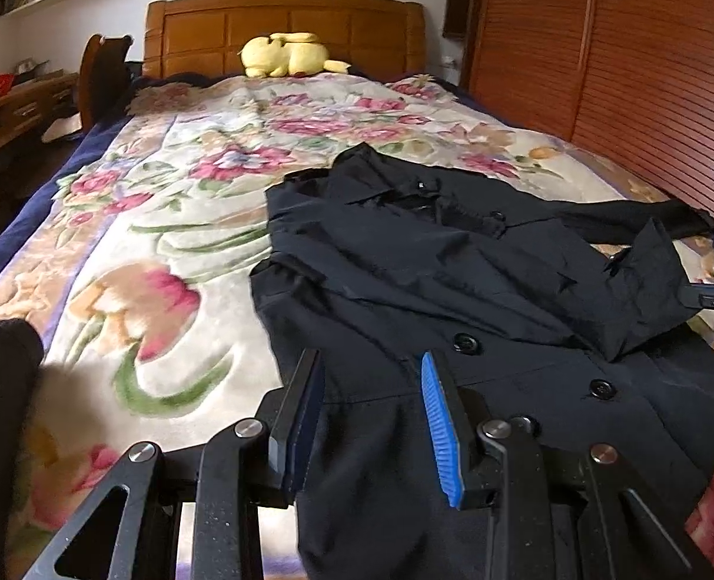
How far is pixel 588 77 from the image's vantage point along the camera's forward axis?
837mm

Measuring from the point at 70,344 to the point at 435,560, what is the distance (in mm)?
340

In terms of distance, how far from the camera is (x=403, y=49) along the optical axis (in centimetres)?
156.8

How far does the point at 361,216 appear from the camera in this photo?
0.45 meters

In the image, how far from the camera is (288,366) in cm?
24.8

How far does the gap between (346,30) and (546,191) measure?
1.41m

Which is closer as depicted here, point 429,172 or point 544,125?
point 429,172

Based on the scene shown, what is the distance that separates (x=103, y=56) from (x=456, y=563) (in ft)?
4.50

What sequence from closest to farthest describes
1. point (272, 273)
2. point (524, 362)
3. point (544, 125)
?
1. point (524, 362)
2. point (272, 273)
3. point (544, 125)

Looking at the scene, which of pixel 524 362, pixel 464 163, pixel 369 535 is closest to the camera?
pixel 369 535

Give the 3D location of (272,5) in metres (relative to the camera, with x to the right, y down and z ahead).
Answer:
(-0.422, -1.331, 1.284)

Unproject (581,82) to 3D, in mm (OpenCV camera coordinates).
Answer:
(729, -671, 867)

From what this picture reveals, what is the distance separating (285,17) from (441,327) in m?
1.72

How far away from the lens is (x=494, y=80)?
1.29 meters

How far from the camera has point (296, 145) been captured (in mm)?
730

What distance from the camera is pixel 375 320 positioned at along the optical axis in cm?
30.3

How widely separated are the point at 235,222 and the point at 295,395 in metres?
0.40

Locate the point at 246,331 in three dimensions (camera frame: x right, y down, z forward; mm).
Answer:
(-95, 36, 299)

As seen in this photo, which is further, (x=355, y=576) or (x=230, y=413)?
(x=230, y=413)

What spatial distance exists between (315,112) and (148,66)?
0.99 m

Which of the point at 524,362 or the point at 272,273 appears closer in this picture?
the point at 524,362

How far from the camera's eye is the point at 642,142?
721 mm

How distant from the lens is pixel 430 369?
0.353 feet
